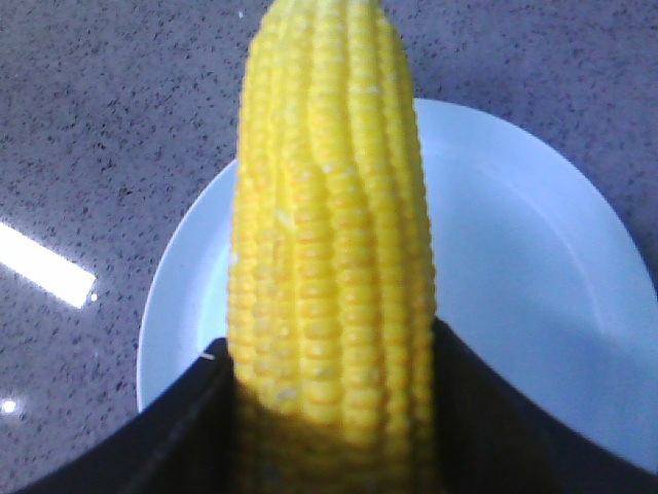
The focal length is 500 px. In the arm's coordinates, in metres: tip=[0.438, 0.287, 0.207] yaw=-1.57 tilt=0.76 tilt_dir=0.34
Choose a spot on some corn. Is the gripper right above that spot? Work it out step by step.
Corn: at (329, 237)
Where the gripper would land: (338, 374)
Error right in the image ≈ 0.009 m
Error up in the image ≈ 0.022 m
Image right, in the arm's axes = (cos(yaw), sin(yaw)) = (cos(-1.57), sin(-1.57)) = (0.001, -1.000)
Image up, in the arm's axes = (-sin(yaw), cos(yaw)) = (1.000, 0.001)
Move = error right × image right + error up × image up = 0.009 × (0.001, -1.000) + 0.022 × (1.000, 0.001) = (0.022, -0.009) m
New position = tip + move = (0.438, 0.287) + (0.022, -0.009) = (0.460, 0.278) m
Length of the move = √(0.022² + (-0.009)²) = 0.024 m
Lined up (within 0.02 m)? 0.024 ≥ 0.02, so no
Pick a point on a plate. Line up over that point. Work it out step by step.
Plate: at (535, 279)
Where the gripper would land: (338, 374)
Error right in the image ≈ 0.050 m
Error up in the image ≈ 0.037 m
Image right, in the arm's axes = (cos(yaw), sin(yaw)) = (cos(-1.57), sin(-1.57)) = (0.001, -1.000)
Image up, in the arm's axes = (-sin(yaw), cos(yaw)) = (1.000, 0.001)
Move = error right × image right + error up × image up = 0.050 × (0.001, -1.000) + 0.037 × (1.000, 0.001) = (0.037, -0.050) m
New position = tip + move = (0.438, 0.287) + (0.037, -0.050) = (0.475, 0.237) m
Length of the move = √(0.037² + (-0.050)²) = 0.062 m
Lined up before the move (within 0.02 m)? 0.062 ≥ 0.02, so no
